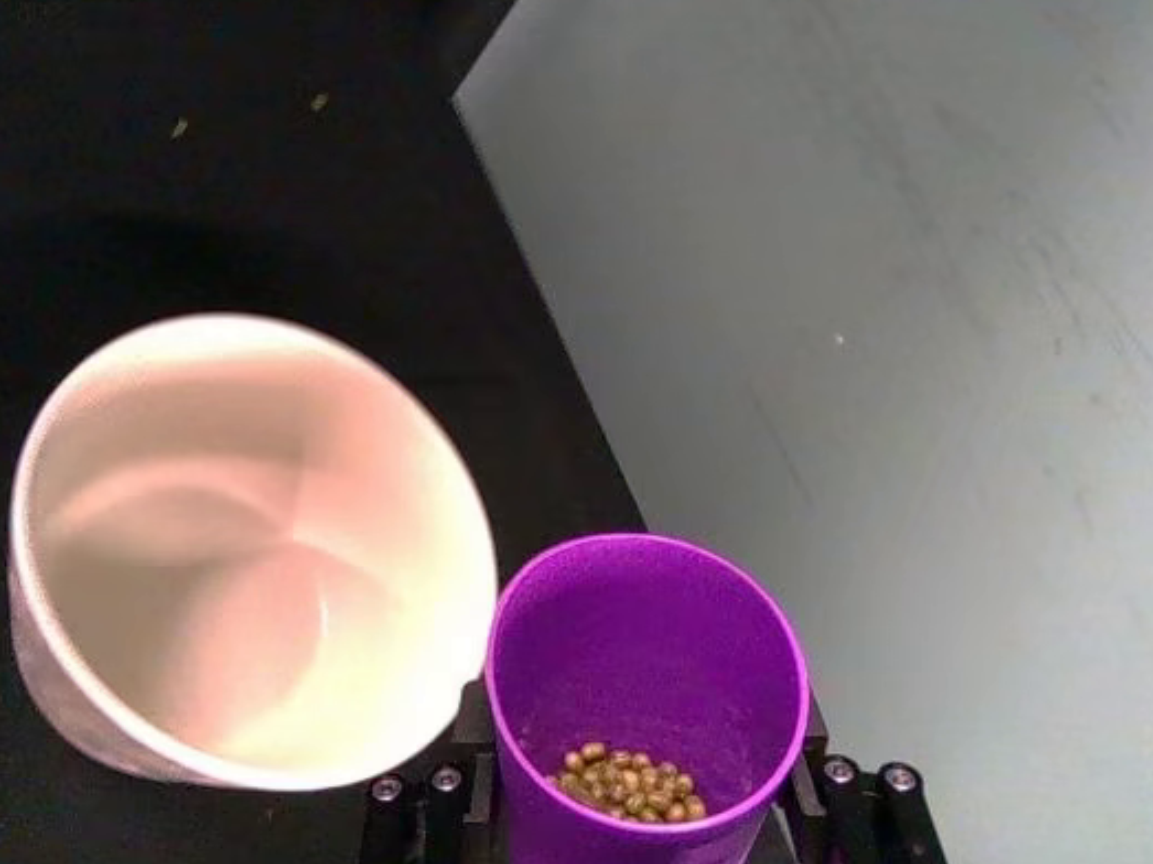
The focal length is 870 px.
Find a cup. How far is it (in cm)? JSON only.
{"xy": [254, 571], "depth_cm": 28.9}
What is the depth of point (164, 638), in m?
0.259
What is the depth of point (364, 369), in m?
0.277
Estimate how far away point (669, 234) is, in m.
0.806
